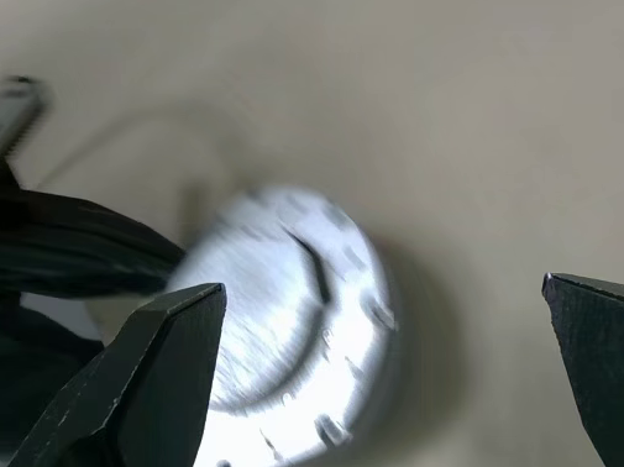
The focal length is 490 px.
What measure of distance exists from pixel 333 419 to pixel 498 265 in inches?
2.83

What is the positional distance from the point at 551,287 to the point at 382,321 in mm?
45

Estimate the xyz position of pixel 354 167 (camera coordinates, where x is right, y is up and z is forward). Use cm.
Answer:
(1.7, 2.6, 19.3)

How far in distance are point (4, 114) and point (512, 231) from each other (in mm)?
176

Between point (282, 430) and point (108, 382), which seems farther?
point (282, 430)

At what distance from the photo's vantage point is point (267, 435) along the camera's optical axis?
0.131 meters

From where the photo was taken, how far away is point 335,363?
13.0 centimetres

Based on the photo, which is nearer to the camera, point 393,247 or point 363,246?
point 363,246

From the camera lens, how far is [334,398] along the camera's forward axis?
127mm

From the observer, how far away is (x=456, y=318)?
15.3 centimetres

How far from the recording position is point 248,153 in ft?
0.725

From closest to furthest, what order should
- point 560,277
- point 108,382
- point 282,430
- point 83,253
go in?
1. point 108,382
2. point 560,277
3. point 282,430
4. point 83,253

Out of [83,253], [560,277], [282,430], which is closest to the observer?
[560,277]

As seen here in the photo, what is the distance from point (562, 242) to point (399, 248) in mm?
52

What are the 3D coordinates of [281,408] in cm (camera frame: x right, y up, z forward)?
(-0.8, -4.8, 13.2)

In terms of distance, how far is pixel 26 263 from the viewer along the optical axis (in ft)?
0.502

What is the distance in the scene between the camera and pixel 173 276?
16.5 cm

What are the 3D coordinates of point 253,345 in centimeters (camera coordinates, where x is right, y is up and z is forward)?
(-1.6, -3.2, 13.9)

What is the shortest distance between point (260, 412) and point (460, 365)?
6.1 centimetres

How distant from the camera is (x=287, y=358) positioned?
0.438 ft

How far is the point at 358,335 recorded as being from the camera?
0.428 feet

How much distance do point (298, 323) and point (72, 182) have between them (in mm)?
191

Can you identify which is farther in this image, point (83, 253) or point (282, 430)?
point (83, 253)
